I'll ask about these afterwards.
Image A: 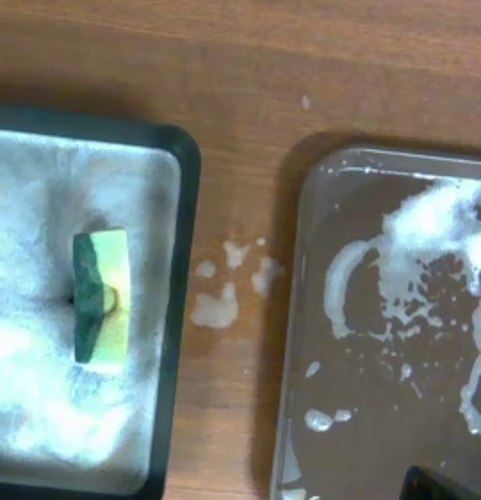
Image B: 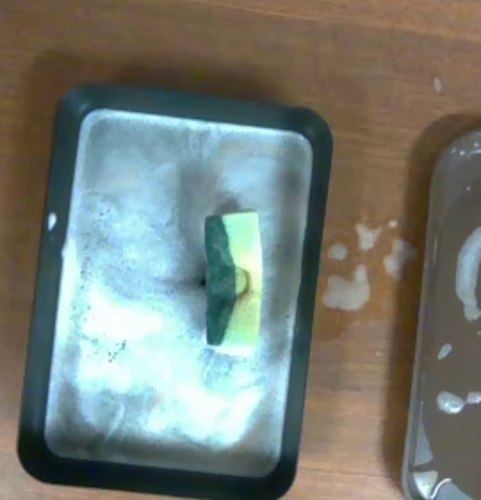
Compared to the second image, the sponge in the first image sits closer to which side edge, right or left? Left.
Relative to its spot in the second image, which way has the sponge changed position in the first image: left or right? Left.
